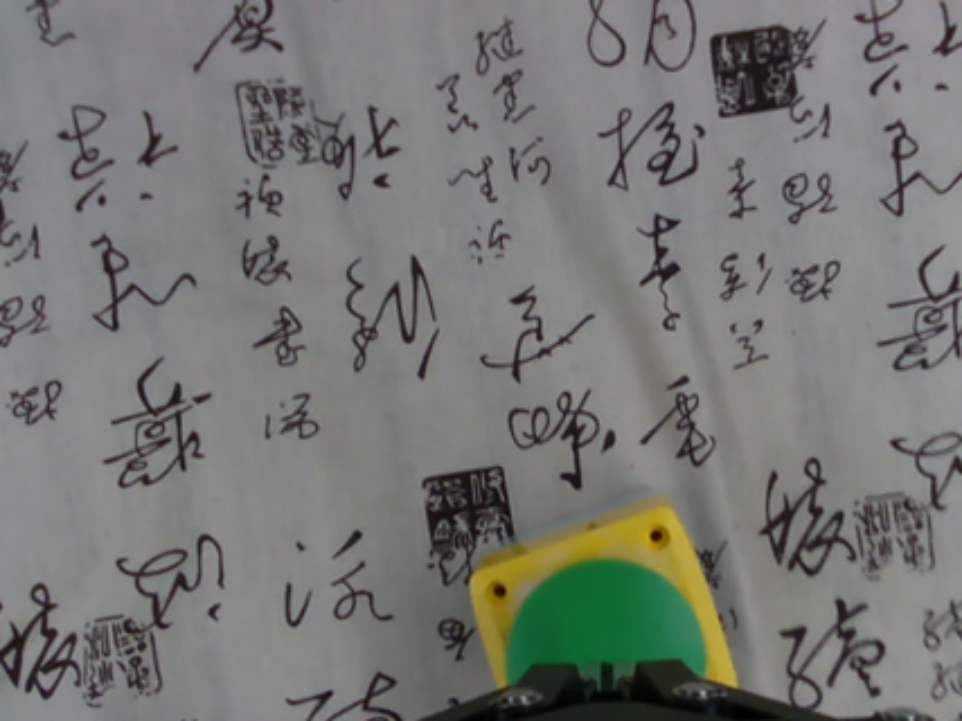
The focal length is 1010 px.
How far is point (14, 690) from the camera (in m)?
0.378
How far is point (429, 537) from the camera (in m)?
0.382
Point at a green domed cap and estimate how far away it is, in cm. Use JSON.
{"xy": [602, 616], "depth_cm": 29.2}
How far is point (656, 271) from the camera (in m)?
0.381
